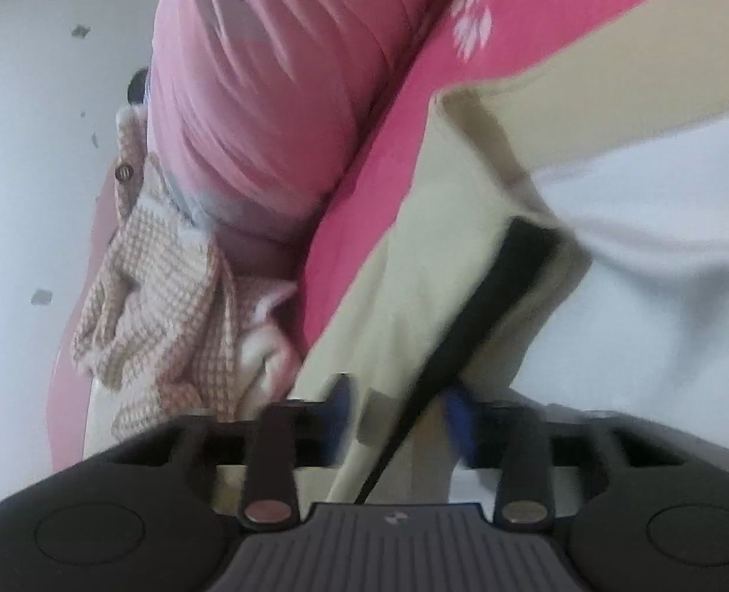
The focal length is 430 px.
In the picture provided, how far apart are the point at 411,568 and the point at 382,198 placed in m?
0.257

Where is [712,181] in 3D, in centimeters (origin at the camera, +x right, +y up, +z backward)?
(8.1, 2.8, -7.5)

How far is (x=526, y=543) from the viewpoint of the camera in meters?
0.049

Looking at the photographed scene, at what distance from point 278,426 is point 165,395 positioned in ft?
1.044

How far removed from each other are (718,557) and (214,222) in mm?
414

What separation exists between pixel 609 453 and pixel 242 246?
0.395 m

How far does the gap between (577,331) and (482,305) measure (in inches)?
1.13

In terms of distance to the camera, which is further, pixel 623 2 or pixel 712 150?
pixel 623 2

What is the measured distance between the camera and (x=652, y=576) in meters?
0.037

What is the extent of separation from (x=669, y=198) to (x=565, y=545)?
3.42 inches

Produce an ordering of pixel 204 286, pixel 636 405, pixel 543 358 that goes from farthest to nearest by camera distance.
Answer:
1. pixel 204 286
2. pixel 543 358
3. pixel 636 405

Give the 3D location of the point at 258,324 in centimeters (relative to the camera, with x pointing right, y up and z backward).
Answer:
(-10.2, -2.7, -40.8)

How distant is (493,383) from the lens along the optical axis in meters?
0.136

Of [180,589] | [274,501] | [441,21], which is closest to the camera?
[180,589]

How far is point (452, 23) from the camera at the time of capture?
0.750ft

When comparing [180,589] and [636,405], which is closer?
[180,589]

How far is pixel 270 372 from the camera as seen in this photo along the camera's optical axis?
389 millimetres

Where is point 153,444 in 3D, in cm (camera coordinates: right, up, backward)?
(-4.3, -2.9, -7.7)

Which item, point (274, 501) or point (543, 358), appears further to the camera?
point (543, 358)

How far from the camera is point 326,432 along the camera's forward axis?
9.7cm

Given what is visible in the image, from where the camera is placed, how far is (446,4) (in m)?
0.232

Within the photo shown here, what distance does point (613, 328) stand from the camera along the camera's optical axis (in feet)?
0.328

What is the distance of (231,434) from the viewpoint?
0.087m
